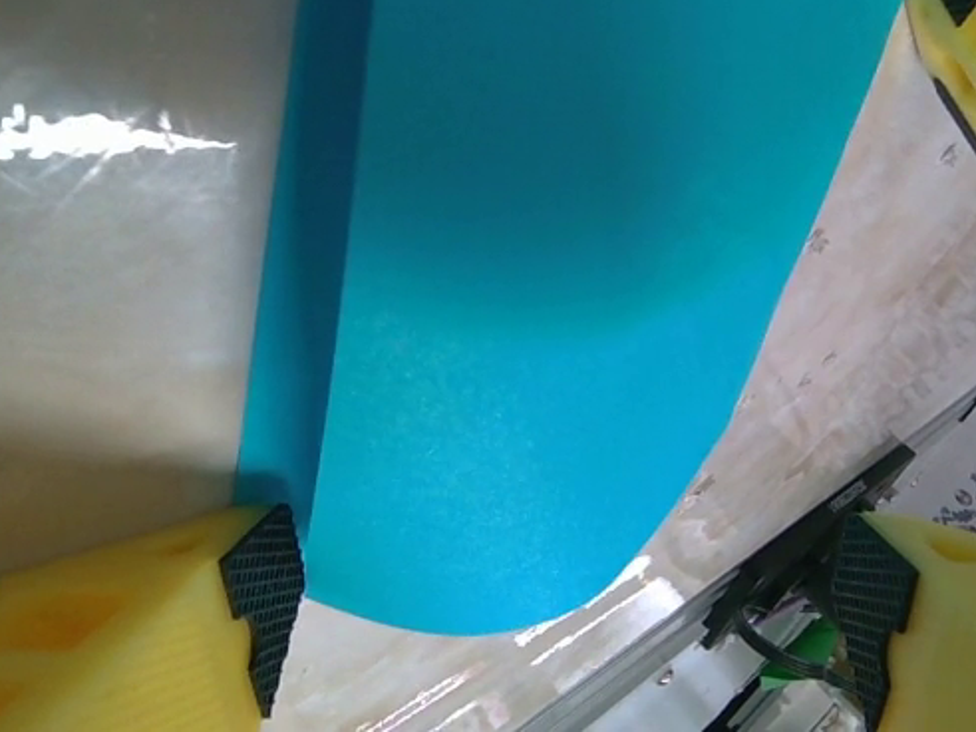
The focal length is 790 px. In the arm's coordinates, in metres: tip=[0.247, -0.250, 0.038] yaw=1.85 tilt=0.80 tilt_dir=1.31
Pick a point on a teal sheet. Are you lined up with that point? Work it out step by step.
Teal sheet: pixel (607, 16)
Where the gripper would land if lowered vertically: (450, 414)
Offset right in the picture ≈ 0.025 m
Offset up in the picture ≈ 0.051 m
Picture right, in the arm's axes = (cos(yaw), sin(yaw)) = (cos(1.85), sin(1.85)) = (-0.276, 0.961)
Picture up, in the arm's axes = (-sin(yaw), cos(yaw)) = (-0.961, -0.276)
Move = offset right × picture right + offset up × picture up = 0.025 × (-0.276, 0.961) + 0.051 × (-0.961, -0.276) = (-0.056, 0.010) m
Goal = tip + move = (0.247, -0.250) + (-0.056, 0.010) = (0.191, -0.240) m
Distance to move = √((-0.056)² + 0.010²) = 0.057 m
Lined up (within 0.02 m)? 0.057 ≥ 0.02, so no
